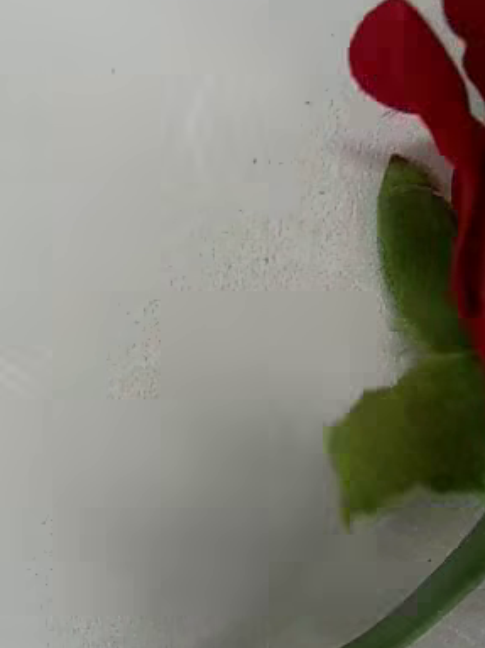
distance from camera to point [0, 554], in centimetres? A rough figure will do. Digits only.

9

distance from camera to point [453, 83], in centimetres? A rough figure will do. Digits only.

8

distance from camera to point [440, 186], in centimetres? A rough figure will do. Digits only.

9

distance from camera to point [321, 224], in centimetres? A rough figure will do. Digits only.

9

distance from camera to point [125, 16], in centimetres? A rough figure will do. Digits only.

9

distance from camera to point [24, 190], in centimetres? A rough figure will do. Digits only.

9

